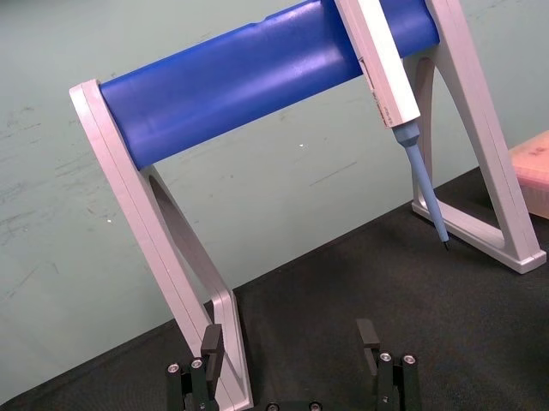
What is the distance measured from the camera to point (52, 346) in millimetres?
701

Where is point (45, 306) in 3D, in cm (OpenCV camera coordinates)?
(-46.1, 20.2, 67.0)

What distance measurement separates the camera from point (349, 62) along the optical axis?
0.869 feet

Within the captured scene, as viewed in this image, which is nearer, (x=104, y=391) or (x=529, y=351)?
(x=529, y=351)

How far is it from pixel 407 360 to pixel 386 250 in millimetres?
242

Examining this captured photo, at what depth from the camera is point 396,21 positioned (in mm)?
260

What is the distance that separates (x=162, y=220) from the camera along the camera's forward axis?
0.874 ft

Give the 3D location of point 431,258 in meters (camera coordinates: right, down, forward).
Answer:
(0.151, 0.052, 0.334)

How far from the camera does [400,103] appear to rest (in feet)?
0.75

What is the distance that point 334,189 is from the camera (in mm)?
716

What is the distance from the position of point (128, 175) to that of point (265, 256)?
498mm

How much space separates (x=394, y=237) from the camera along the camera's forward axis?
0.38m

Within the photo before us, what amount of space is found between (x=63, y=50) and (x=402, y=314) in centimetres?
63.8

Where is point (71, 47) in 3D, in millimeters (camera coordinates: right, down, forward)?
(-341, -263, 558)

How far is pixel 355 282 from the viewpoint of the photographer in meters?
0.35

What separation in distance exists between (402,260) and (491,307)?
0.10 meters

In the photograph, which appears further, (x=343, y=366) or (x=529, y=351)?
(x=343, y=366)

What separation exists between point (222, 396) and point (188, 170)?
45.8 cm

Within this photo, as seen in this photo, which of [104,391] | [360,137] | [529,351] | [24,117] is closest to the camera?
[529,351]

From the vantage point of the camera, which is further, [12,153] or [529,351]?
[12,153]

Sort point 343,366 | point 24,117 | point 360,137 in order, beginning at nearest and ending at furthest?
point 343,366, point 24,117, point 360,137

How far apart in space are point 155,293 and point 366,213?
475mm

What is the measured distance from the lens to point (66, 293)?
669mm
